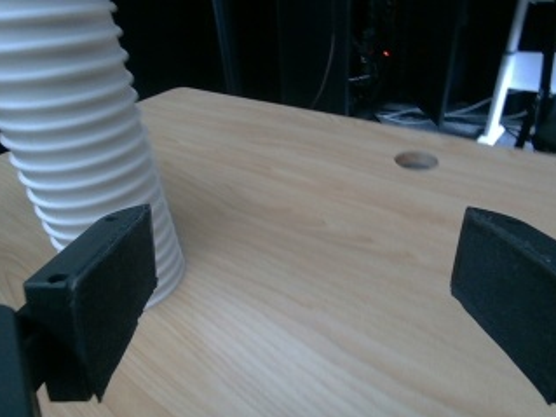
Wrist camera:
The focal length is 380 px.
Taking depth into account, what's the distance between the spot at pixel (361, 257) and the spot at pixel (74, 327)? (in millimetres) 286
Taking depth into account, what's the distance between the spot at pixel (6, 238) and the spot at pixel (230, 292)? (in millimetres) 266
Taking depth into account, what's the distance between the spot at pixel (474, 224) and the spot at pixel (332, 400)? (in millimetres) 176
In terms of depth, which comes first from the camera: the spot at pixel (361, 257) or the spot at pixel (332, 400)? spot at pixel (332, 400)
How much depth separates the spot at pixel (128, 369) from the spot at pixel (230, 292)? (in millimetres) 53
Would you say the spot at pixel (6, 238) or the spot at pixel (474, 224) is farther from the camera? spot at pixel (6, 238)
